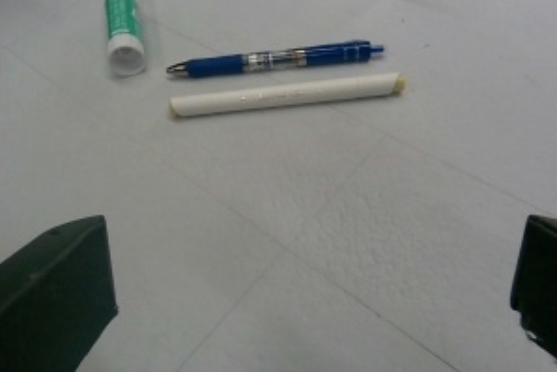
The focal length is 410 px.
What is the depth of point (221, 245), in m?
0.210
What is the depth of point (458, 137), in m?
0.227
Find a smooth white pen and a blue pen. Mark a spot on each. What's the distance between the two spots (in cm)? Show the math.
Smooth white pen: at (384, 85), depth ≈ 24.3 cm
Blue pen: at (356, 51), depth ≈ 26.6 cm
Difference across the image ≈ 3.1 cm
Depth difference = 26.6 - 24.3 = 2.3 cm
Total distance = sqrt(difference across the image^2 + depth difference^2) = sqrt(3.1^2 + 2.3^2) = 3.9 cm
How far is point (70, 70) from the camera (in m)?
0.306
